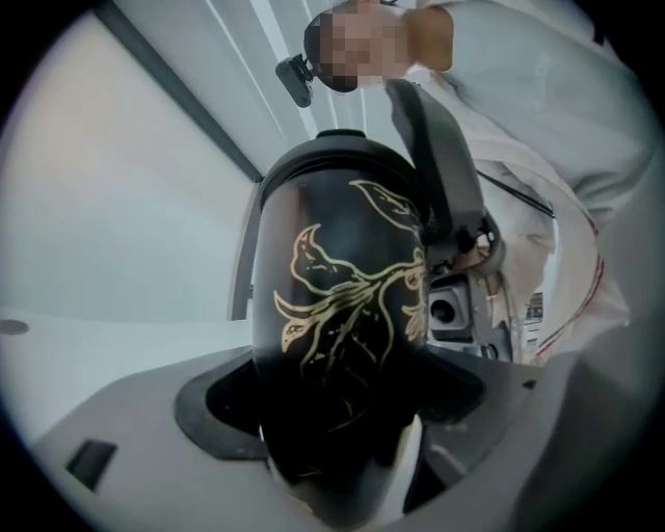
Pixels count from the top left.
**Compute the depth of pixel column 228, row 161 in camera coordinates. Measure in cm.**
80.1 cm or so.

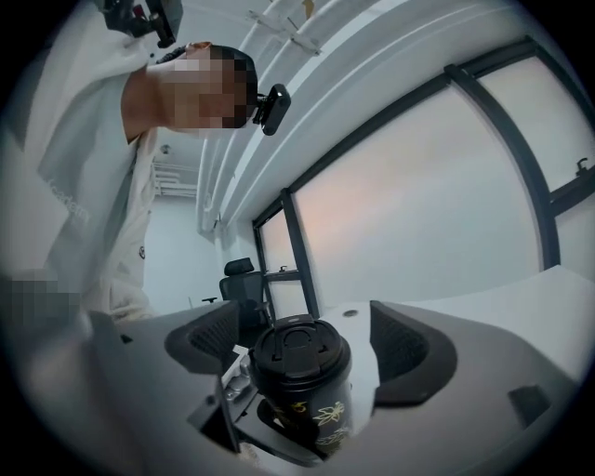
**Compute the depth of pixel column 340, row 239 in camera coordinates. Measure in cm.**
103.8 cm or so.

